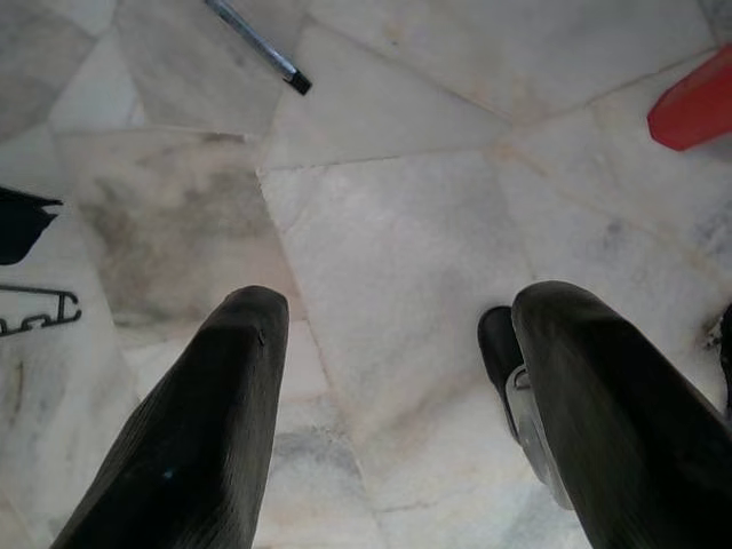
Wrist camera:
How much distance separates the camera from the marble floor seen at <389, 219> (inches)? 25.8 inches
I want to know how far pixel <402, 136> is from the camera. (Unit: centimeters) 65.1 centimeters
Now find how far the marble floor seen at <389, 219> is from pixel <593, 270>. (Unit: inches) 11.0 inches
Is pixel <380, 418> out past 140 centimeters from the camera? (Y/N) N
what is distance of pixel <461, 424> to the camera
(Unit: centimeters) 64.0 centimeters
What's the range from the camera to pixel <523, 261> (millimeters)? 628 millimeters
